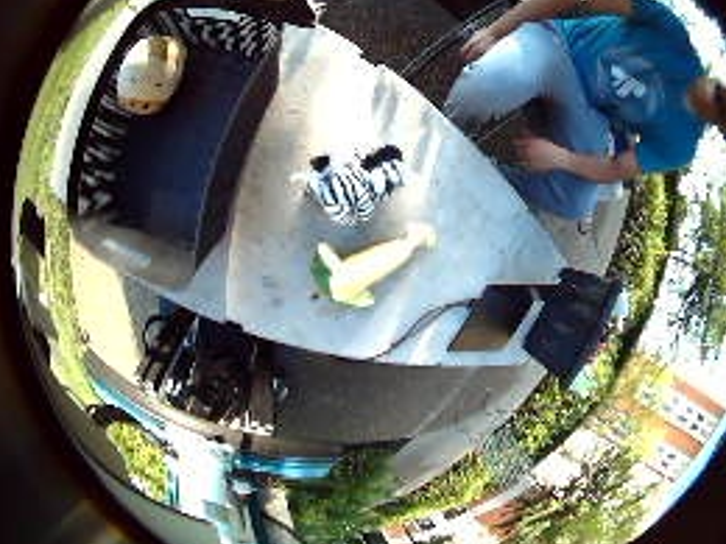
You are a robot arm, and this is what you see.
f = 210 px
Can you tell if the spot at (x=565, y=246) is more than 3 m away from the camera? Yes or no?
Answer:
No.
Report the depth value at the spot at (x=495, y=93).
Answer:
It's roughly 26.8 cm from the lens.
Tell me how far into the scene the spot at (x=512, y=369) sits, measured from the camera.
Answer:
Roughly 206.9 cm from the viewpoint.
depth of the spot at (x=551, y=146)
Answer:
Estimated at 36.2 cm.
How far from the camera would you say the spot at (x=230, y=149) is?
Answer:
Depth: 19.8 cm.
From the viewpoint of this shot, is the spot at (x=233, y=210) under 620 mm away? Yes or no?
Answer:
Yes.
